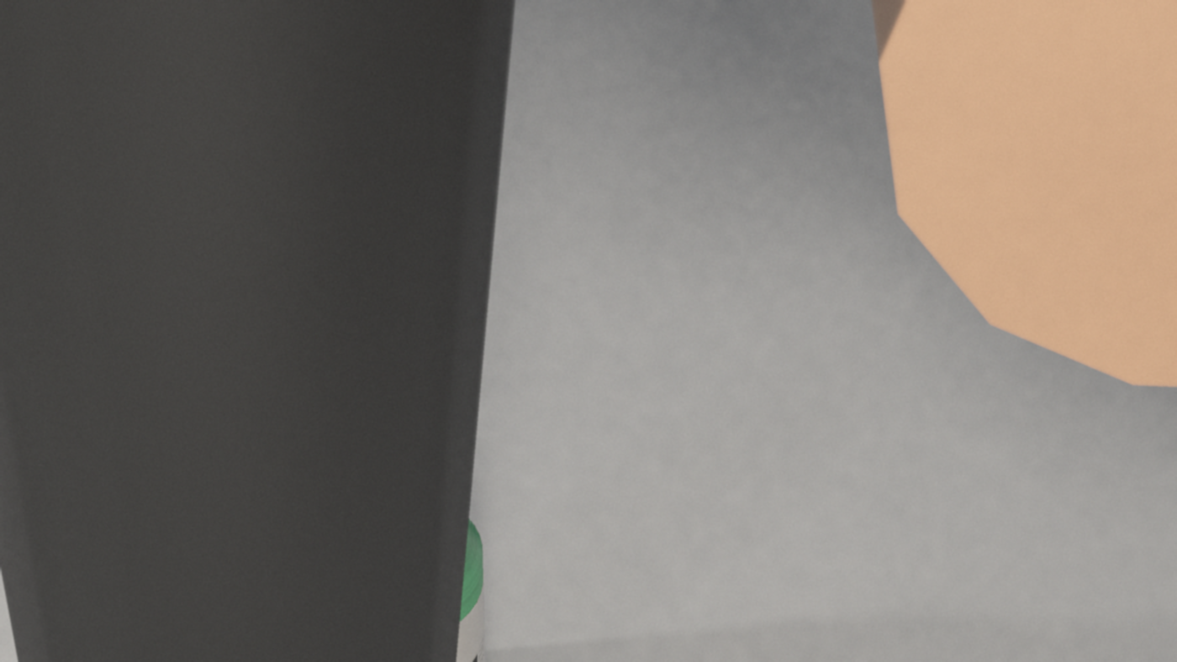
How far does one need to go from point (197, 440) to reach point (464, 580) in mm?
334

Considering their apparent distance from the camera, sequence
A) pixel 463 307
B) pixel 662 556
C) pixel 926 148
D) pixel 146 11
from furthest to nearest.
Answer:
pixel 662 556 > pixel 463 307 > pixel 926 148 > pixel 146 11

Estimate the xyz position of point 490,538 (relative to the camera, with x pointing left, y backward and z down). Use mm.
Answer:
(38, -717, 81)

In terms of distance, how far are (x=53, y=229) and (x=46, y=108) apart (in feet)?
0.065

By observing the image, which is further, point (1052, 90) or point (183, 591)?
point (183, 591)

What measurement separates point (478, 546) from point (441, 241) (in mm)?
350

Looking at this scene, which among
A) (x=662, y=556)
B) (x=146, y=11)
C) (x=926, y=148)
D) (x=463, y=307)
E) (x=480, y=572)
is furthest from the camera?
(x=662, y=556)

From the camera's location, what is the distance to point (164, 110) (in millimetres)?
216

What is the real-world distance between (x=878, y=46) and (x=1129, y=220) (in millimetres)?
42

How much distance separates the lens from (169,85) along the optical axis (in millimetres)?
213

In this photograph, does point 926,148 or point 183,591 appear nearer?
point 926,148

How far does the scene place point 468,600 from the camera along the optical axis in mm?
588

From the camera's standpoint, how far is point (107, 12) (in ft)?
0.678

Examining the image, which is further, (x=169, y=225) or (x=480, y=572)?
(x=480, y=572)

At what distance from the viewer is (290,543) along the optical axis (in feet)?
0.902

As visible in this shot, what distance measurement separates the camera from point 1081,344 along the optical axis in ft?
0.820

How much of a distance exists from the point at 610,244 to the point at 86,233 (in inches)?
24.53

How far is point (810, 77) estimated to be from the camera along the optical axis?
0.948 meters

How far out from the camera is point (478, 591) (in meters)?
0.595

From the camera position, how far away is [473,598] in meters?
0.592

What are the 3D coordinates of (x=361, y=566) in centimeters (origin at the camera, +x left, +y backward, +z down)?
(3.6, -28.6, 3.7)

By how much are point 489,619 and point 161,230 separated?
1.560 feet

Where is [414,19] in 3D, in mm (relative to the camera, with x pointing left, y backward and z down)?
(21, -222, -38)
